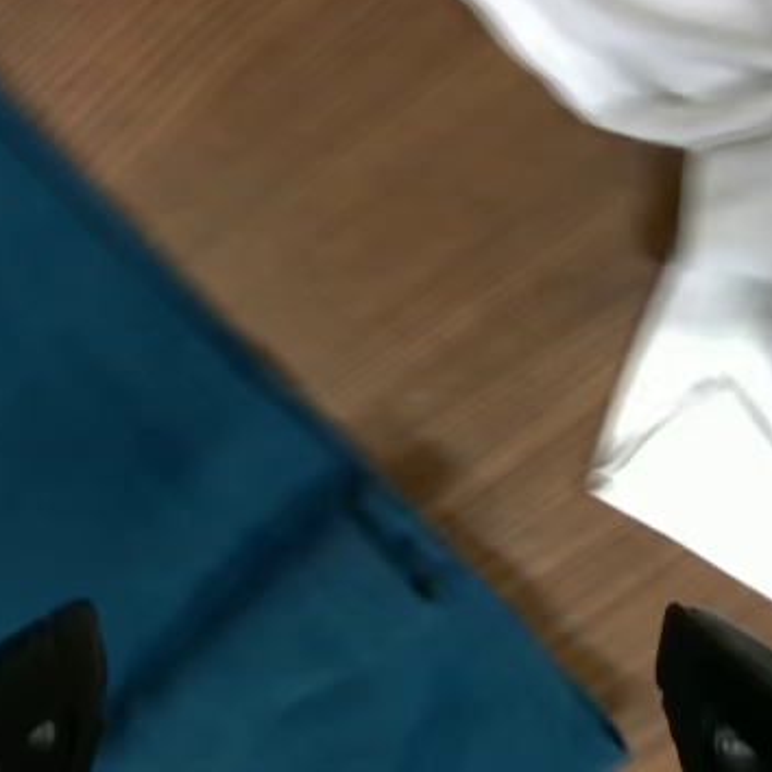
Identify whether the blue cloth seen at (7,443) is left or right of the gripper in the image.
Left, judging by the image.
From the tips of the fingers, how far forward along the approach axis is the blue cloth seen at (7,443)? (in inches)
Around 4.0 in forward.
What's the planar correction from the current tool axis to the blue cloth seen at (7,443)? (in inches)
The gripper should go 4.4 in left and 1.2 in down.
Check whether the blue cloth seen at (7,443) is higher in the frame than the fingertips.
Yes.
